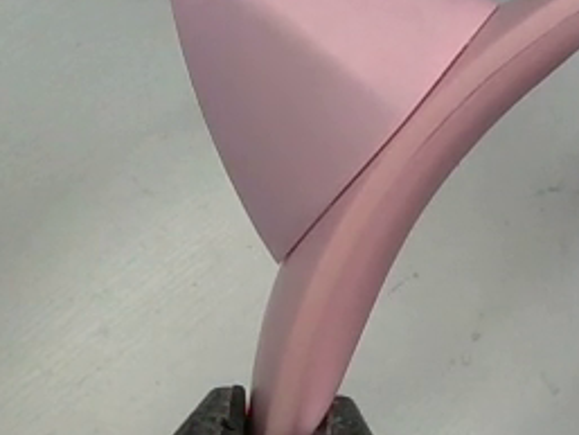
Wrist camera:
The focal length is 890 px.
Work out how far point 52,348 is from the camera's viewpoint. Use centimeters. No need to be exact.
44 cm
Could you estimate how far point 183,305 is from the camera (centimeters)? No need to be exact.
46 cm
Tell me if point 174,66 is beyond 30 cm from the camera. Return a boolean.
true
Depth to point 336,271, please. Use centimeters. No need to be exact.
12 cm
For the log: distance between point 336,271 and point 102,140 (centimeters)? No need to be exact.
37 cm
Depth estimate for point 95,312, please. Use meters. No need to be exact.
0.45 m
